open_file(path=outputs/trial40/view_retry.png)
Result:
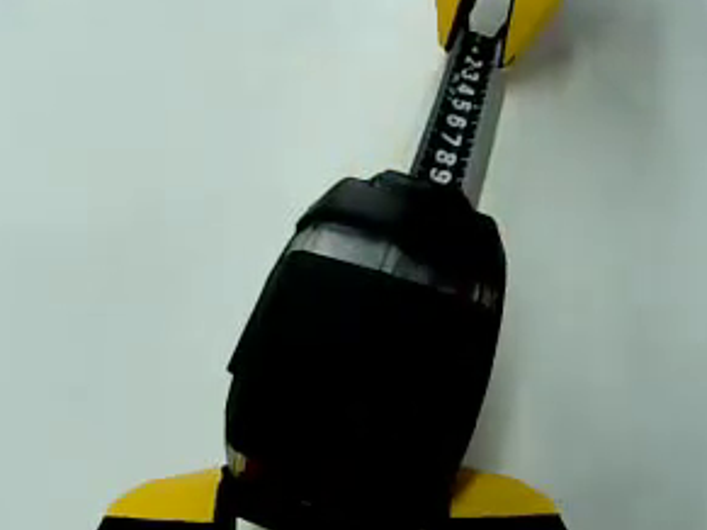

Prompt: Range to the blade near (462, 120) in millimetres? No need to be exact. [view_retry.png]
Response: Approximately 211 millimeters.

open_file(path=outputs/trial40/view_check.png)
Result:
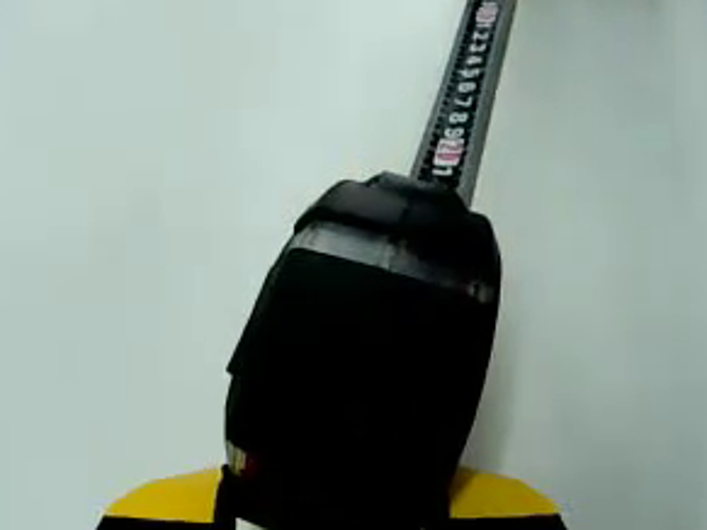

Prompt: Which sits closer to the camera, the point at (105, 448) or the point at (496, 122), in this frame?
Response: The point at (105, 448).

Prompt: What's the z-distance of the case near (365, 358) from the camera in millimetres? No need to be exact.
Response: Approximately 77 millimeters.

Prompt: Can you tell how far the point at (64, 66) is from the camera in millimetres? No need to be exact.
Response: Approximately 239 millimeters.

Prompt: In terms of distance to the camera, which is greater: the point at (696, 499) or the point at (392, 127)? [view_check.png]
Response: The point at (392, 127).

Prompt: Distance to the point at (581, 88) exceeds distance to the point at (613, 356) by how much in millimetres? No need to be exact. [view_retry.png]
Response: Approximately 69 millimeters.

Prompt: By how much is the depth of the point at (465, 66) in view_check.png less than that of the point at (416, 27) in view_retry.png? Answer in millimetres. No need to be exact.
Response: 37 millimeters.

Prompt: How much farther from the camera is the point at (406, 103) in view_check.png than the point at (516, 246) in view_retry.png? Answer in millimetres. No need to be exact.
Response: 31 millimeters.

